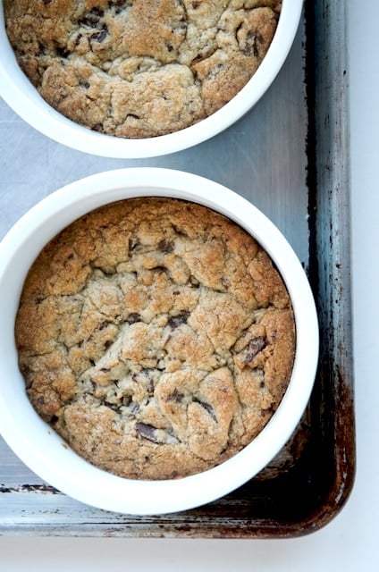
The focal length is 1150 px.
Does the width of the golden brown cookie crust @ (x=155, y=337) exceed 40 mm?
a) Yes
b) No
a) Yes

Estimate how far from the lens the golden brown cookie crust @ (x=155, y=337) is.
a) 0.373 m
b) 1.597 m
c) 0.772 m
a) 0.373 m

